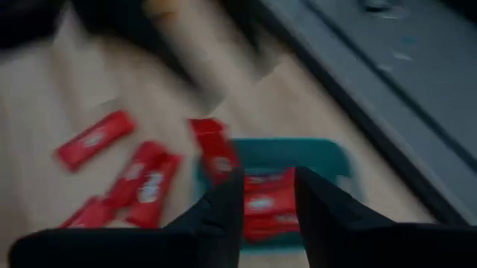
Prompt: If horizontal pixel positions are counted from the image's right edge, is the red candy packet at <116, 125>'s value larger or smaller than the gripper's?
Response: larger

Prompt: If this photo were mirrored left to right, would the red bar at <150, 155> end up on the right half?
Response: yes

